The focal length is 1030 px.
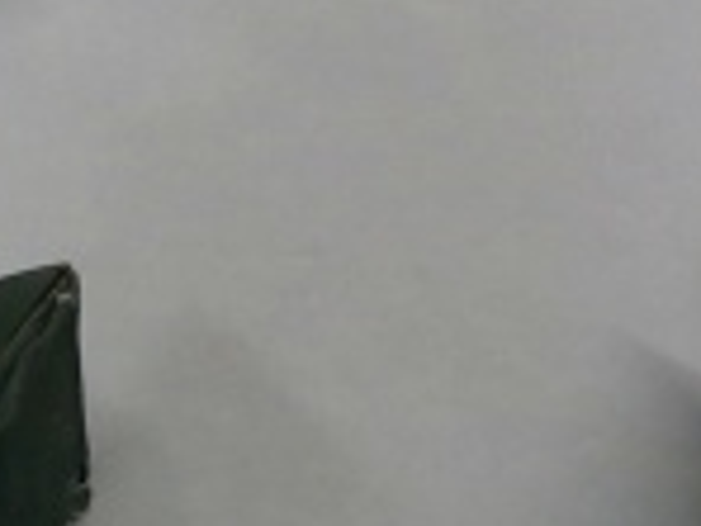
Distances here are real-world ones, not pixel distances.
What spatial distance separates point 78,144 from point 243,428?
0.044 metres

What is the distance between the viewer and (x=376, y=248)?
0.395ft

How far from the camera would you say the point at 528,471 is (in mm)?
107

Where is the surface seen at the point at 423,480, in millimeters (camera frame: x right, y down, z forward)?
(8, 22, 106)

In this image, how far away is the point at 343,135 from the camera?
12.9 centimetres

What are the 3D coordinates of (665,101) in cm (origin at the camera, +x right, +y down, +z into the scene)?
(4.0, -2.0, 13.2)

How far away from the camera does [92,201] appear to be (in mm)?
124

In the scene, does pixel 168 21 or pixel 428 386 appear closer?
pixel 428 386

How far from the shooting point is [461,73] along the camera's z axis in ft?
0.440

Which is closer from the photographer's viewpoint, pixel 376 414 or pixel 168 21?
pixel 376 414

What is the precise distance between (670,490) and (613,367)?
0.014 metres

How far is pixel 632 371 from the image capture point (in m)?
0.113

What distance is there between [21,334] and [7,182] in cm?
5.1

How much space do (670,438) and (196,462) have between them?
5.0 centimetres

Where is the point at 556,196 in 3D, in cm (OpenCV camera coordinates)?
(2.5, -0.8, 12.4)

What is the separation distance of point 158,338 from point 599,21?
2.85 inches

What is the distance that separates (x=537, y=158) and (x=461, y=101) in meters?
0.012

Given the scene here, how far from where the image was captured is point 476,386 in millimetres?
112

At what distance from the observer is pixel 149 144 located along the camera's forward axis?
128 millimetres

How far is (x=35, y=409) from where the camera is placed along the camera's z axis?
0.258 feet
